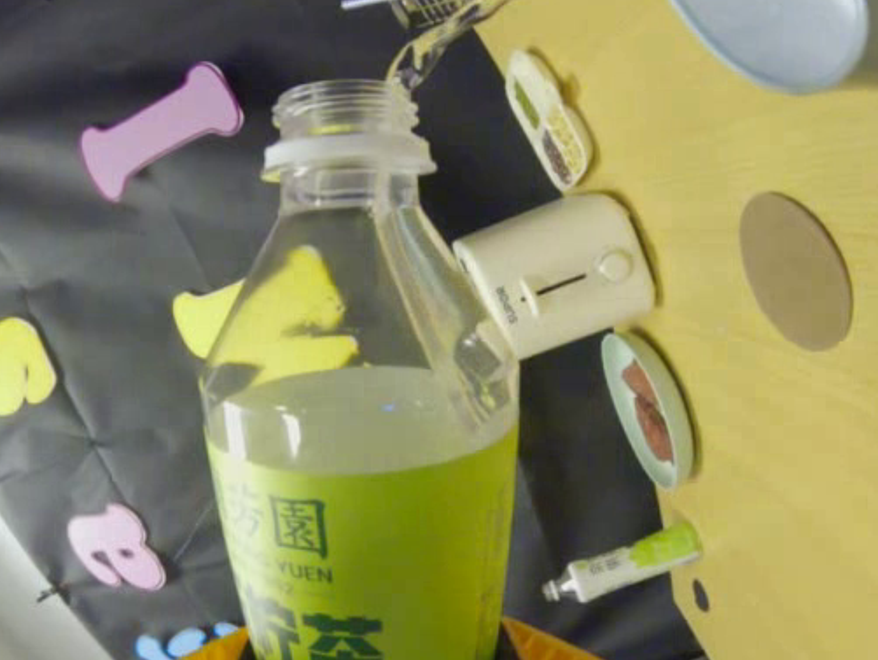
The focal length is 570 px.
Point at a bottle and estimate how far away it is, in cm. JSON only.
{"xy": [359, 386], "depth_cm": 8.6}
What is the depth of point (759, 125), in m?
0.257
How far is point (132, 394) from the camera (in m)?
0.900
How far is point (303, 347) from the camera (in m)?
0.088
